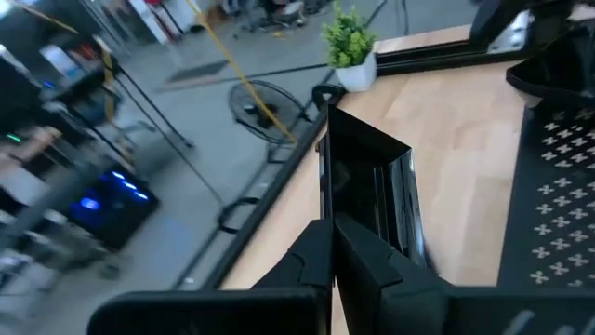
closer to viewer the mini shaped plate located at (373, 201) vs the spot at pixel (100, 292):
the mini shaped plate located at (373, 201)
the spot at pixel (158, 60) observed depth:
5.9 m
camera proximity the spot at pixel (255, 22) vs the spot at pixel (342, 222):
the spot at pixel (342, 222)
